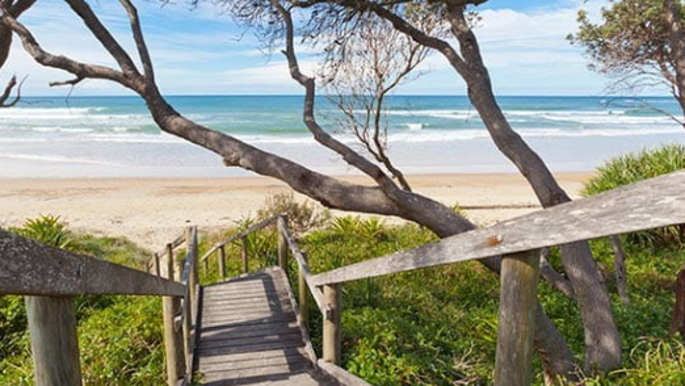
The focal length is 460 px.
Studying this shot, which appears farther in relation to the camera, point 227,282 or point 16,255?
point 227,282

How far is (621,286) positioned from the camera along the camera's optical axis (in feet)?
20.4

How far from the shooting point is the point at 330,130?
29.0m

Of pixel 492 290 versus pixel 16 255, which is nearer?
pixel 16 255

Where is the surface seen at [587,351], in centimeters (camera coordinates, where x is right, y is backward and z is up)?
(219, -429, -143)

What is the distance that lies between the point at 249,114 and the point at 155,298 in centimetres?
4385

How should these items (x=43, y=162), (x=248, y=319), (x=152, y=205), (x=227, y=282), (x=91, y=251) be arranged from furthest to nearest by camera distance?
1. (x=43, y=162)
2. (x=152, y=205)
3. (x=91, y=251)
4. (x=227, y=282)
5. (x=248, y=319)

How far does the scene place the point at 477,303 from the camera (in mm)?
7146

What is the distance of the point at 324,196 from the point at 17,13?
5.19 meters

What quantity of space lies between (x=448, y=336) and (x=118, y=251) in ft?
24.4

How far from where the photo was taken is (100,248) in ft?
30.8

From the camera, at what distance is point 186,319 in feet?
14.5

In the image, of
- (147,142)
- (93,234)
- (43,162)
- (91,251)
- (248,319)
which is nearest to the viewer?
(248,319)

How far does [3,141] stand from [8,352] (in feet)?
97.8

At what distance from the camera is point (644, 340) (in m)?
4.76

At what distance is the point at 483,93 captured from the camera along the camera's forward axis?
13.9 feet

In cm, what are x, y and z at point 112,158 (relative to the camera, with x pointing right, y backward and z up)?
(-1287, -2453, 193)

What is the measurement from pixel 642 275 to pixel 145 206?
1338cm

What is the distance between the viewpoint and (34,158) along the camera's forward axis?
77.6 ft

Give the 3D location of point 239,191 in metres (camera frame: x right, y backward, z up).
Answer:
(-3.99, -17.28, 0.06)

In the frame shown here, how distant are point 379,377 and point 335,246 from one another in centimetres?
538

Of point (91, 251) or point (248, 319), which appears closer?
point (248, 319)

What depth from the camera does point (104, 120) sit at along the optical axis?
39.5 metres
